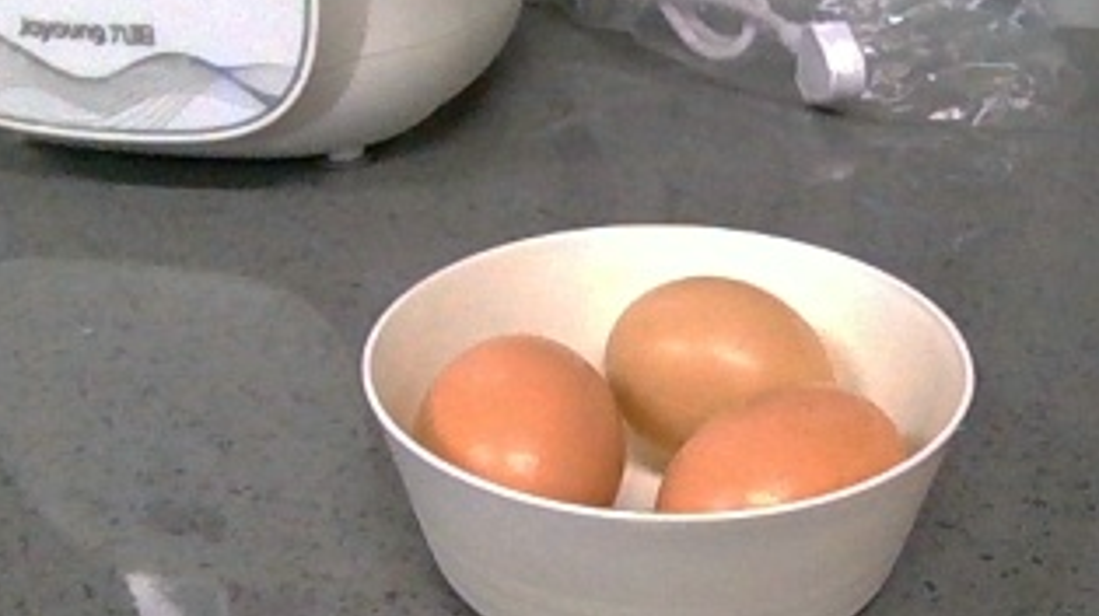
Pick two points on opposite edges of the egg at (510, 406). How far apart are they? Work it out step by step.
Real size ≈ 3.9 cm
Endpoints: (436, 382), (625, 445)
Size in pixels = √((625 − 436)² + (445 − 382)²) = 199 px
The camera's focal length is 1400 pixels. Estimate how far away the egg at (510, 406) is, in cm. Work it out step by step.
Depth = focal length × real size ÷ size in pixels = 1400 × 3.9 ÷ 199 = 27.4 cm
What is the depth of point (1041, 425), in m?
0.346
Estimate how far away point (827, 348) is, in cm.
31.1
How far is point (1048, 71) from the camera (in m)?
0.541
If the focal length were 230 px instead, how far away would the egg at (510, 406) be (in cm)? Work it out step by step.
Depth = focal length × real size ÷ size in pixels = 230 × 3.9 ÷ 199 = 4.5 cm
